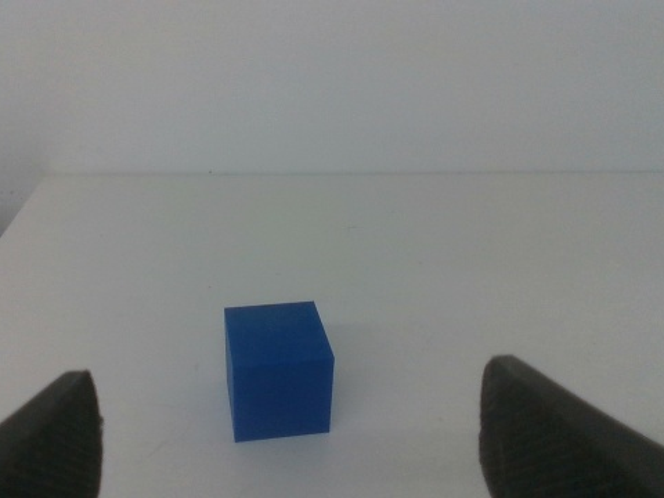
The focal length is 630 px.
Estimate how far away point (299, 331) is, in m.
0.327
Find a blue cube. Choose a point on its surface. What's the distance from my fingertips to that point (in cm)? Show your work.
Where the fingertips would meet: pixel (295, 412), depth ≈ 11.9 cm
Blue cube: pixel (275, 370), depth ≈ 30.6 cm
Forward = object depth - fingertip depth = 30.6 - 11.9 = 18.7 cm
Right of the fingertips ≈ -0.3 cm
Down from the fingertips ≈ 2.8 cm
Distance = sqrt(forward^2 + right^2 + down^2) = sqrt(18.7^2 + (-0.3)^2 + 2.8^2) = 18.9 cm
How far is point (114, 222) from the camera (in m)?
0.559
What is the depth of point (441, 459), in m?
0.320
